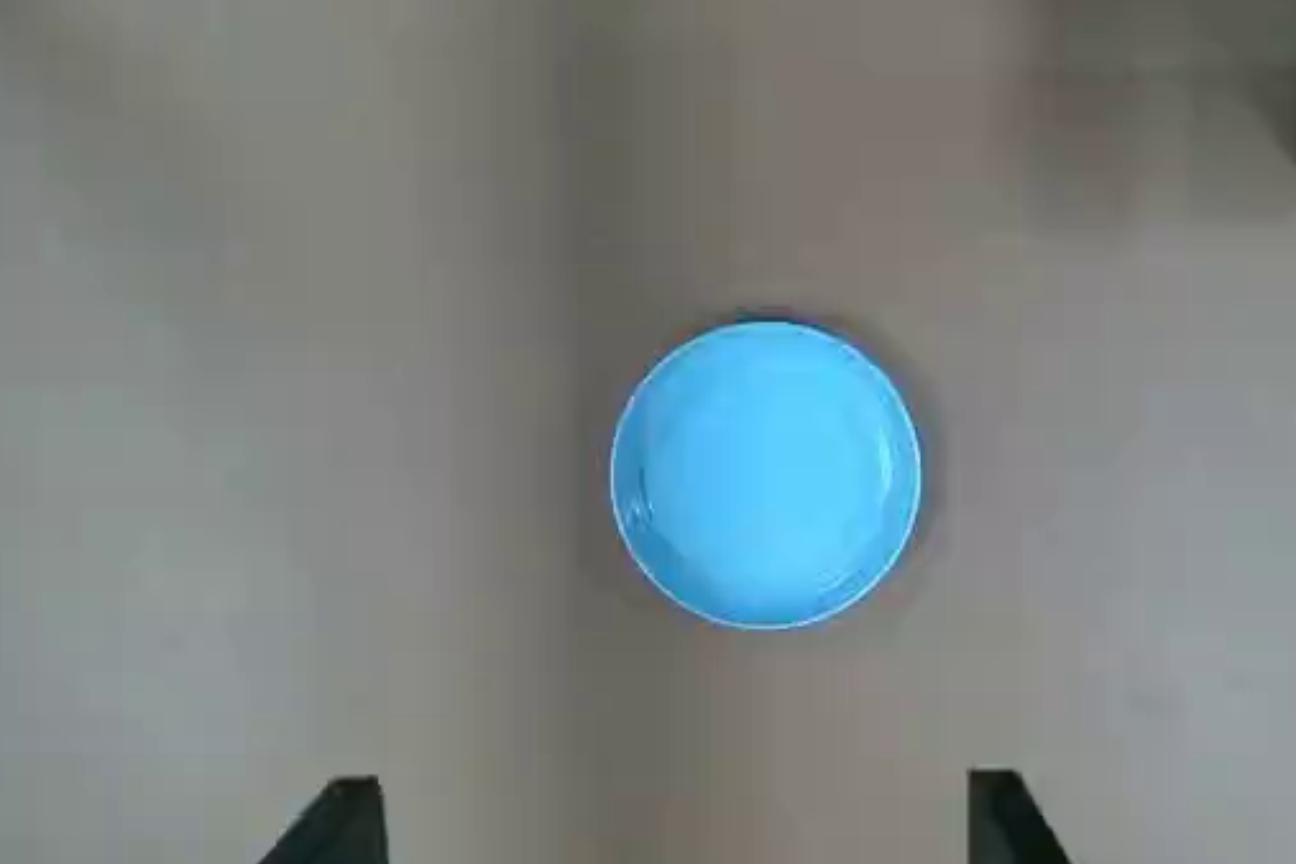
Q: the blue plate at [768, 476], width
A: 8 inches
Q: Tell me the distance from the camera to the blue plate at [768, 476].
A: 26 inches
